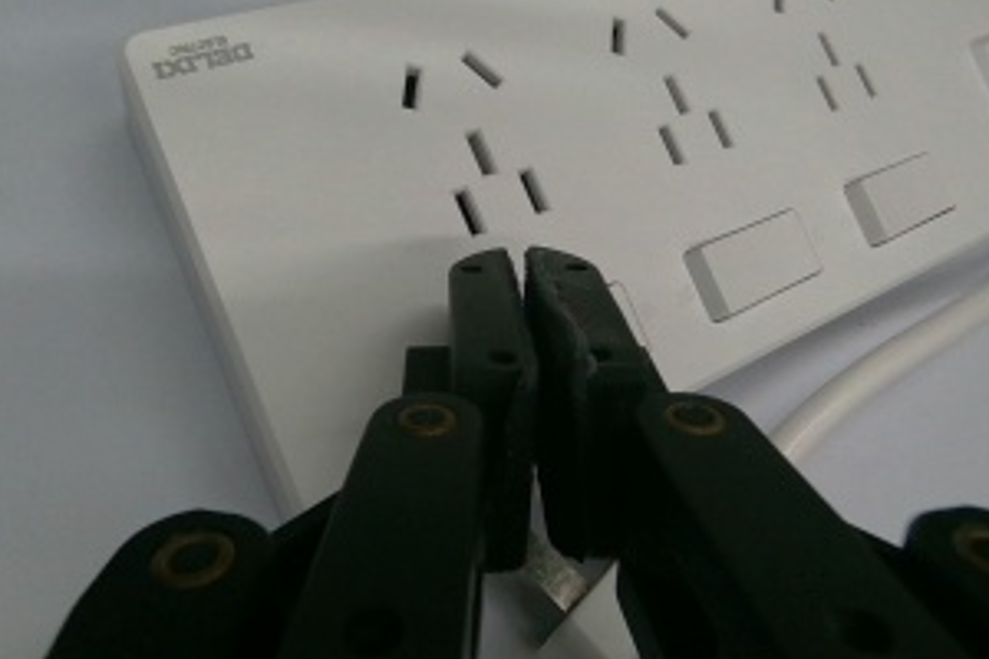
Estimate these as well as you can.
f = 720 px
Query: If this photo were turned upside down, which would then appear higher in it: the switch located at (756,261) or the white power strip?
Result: The switch.
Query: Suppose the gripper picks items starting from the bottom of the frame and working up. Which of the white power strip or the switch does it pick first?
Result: The switch.
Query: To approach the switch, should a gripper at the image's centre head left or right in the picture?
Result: Right.
